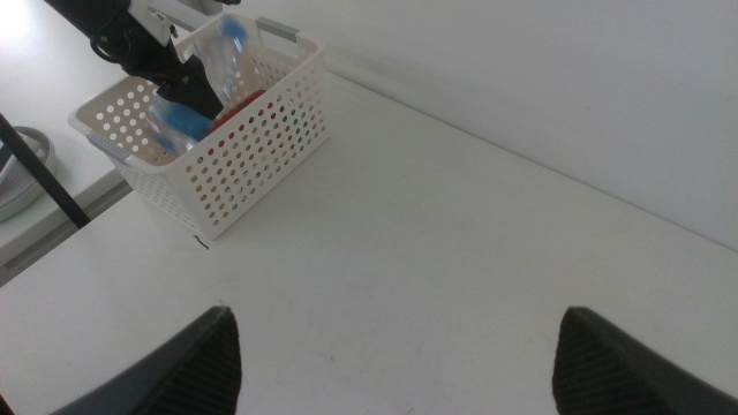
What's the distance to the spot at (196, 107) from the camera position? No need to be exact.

57 cm or so.

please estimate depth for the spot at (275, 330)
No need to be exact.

56 cm or so.

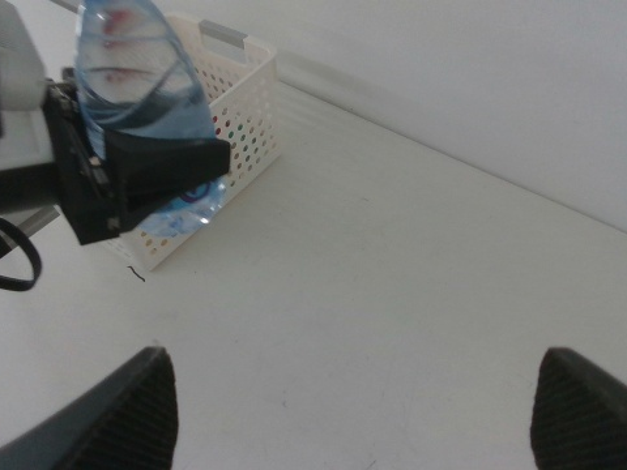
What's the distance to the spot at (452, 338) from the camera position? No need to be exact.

56 cm or so.

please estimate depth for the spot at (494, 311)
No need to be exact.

57 cm or so.

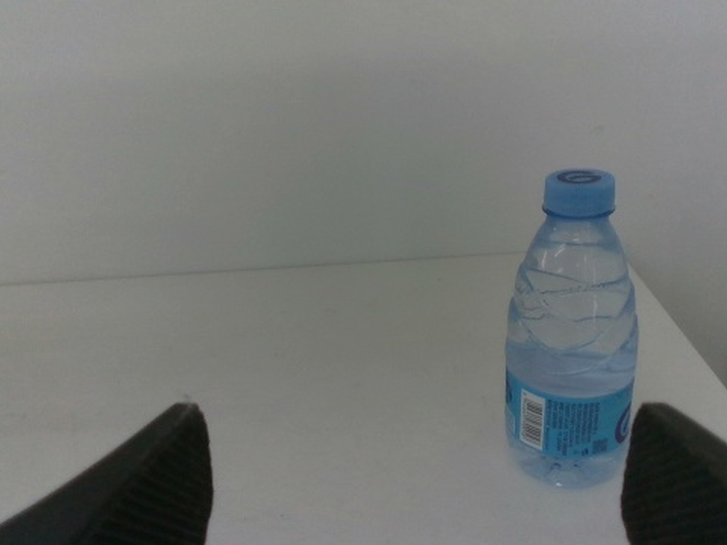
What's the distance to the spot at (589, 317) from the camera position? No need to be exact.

33 cm or so.

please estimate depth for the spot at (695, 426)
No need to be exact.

10 cm or so.

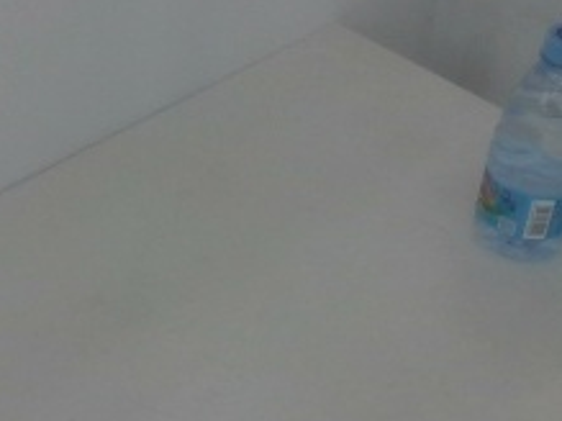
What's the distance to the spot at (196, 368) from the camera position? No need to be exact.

73 cm or so.

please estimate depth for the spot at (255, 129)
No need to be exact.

92 cm or so.

